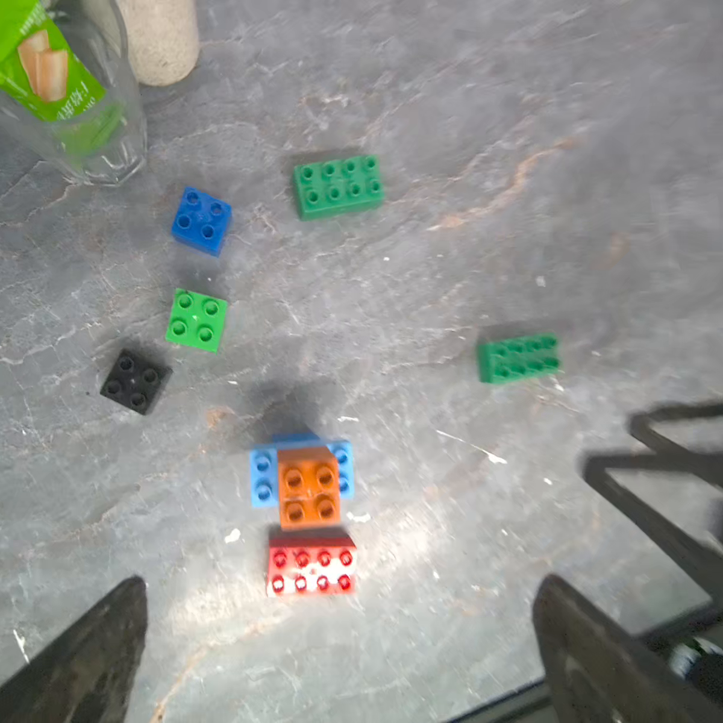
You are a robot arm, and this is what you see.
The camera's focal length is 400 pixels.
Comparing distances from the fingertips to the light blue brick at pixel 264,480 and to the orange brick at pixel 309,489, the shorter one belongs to the orange brick.
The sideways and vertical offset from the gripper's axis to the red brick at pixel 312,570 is 2 cm left and 17 cm down.
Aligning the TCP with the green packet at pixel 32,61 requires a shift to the left.
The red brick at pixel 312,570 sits 21 cm from the gripper's fingertips.
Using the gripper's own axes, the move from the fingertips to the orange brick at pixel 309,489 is 1 cm left, 6 cm down and 10 cm forward.
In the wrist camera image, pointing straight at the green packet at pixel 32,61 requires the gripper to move up.
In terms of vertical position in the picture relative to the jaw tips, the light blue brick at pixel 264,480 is further up.
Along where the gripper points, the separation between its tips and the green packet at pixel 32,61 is 19 cm.
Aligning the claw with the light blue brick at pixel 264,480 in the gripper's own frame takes 4 cm left and 8 cm down.
